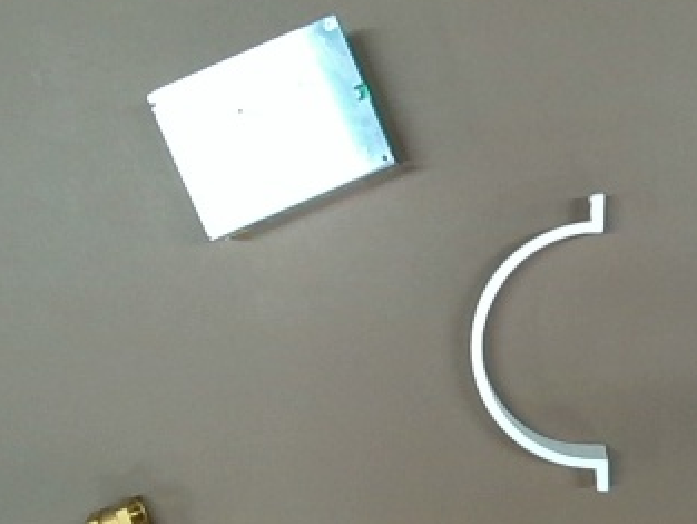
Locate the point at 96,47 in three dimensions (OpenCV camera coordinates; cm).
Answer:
(-16.5, -14.1, 62.0)

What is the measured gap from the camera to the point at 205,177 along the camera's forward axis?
0.573 meters

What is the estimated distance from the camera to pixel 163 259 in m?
0.622

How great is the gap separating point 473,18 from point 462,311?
0.637 feet

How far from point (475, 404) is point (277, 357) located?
0.465 ft

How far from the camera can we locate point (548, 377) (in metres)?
0.583

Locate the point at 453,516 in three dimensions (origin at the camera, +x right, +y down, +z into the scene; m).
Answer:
(0.074, 0.181, 0.599)

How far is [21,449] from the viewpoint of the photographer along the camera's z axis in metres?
0.647

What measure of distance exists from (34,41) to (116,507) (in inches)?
12.77

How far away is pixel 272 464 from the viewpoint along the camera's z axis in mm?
618

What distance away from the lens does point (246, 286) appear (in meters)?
0.614

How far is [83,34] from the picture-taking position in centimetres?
62.1

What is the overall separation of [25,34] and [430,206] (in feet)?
0.963

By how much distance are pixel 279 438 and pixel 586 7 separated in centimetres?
36.0

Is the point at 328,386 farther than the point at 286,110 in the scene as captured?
Yes

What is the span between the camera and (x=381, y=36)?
0.589m

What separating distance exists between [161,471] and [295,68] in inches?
11.67

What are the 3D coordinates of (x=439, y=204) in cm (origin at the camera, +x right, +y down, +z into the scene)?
(6.3, -3.9, 58.8)

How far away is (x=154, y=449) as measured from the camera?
63.1cm

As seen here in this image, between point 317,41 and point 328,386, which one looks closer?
point 317,41

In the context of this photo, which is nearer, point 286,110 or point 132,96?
point 286,110
